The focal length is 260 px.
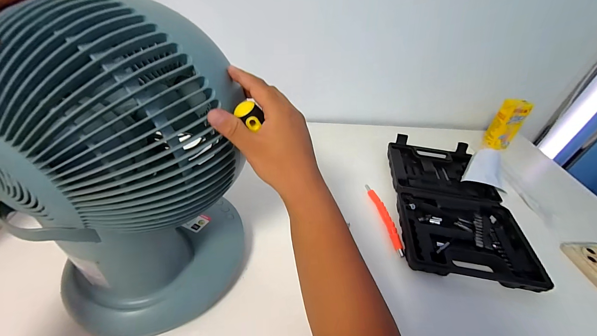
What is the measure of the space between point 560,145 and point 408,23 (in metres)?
0.657

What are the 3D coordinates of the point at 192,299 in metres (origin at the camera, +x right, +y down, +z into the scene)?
(-0.147, 0.183, 0.358)

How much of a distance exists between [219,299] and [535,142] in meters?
1.044

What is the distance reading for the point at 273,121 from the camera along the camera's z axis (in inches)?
9.12

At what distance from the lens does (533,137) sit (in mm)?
825

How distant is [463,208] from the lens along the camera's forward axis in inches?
20.13

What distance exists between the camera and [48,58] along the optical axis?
17.6 cm

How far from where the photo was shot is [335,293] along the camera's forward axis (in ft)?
0.795

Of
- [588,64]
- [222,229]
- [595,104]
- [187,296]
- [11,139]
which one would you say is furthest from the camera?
[595,104]

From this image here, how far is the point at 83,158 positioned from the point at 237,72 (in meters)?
0.143

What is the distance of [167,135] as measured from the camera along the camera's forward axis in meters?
0.208

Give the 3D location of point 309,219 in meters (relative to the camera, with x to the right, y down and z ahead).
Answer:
(0.010, 0.047, 0.232)

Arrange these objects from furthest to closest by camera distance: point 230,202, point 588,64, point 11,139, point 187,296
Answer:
point 588,64 → point 230,202 → point 187,296 → point 11,139

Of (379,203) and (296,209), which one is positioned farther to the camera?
(379,203)

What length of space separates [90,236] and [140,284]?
0.389 feet

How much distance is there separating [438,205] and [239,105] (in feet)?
1.450

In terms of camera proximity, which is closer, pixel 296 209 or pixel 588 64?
pixel 296 209

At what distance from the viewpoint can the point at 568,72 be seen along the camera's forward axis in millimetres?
705

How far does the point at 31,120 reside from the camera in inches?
6.83

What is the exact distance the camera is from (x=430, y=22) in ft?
3.052

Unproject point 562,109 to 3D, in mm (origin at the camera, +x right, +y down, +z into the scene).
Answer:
(794, -175, 775)

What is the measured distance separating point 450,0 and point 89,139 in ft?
3.591

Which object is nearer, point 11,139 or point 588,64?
point 11,139
